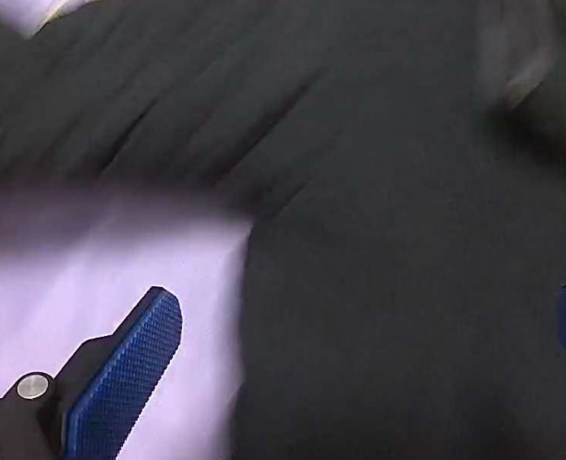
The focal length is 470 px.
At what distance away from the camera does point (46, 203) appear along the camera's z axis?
25.2 centimetres

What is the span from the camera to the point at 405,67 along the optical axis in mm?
207

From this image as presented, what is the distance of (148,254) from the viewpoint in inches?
9.26

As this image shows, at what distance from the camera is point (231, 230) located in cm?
23.0

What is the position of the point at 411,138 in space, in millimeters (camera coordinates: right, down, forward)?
(58, -41, 203)

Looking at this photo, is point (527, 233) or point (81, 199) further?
point (81, 199)

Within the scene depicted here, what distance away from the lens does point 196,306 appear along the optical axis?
8.81 inches

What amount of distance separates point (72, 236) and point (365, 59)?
183mm

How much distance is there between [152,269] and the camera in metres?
0.233

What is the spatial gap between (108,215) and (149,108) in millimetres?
70

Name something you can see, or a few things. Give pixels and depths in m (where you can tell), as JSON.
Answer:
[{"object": "purple sheet", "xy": [11, 310], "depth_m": 0.232}, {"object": "black jacket", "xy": [447, 172]}]

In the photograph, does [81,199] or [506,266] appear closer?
[506,266]

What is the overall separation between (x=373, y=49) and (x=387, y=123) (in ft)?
0.127

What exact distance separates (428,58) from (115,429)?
200mm

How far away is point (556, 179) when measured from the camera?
18.4 centimetres

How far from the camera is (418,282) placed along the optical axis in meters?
0.190

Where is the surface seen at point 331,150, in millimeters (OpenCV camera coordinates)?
(22, -36, 210)
